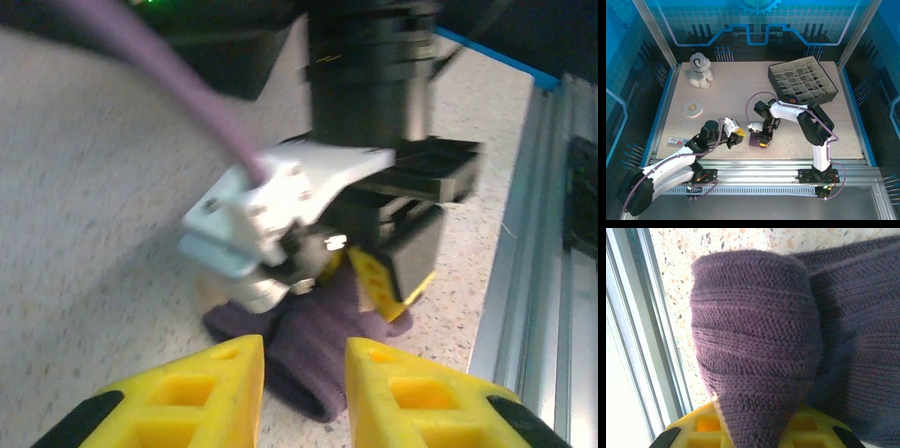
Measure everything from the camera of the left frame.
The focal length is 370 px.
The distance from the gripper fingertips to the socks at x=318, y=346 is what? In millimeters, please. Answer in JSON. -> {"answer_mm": 85}
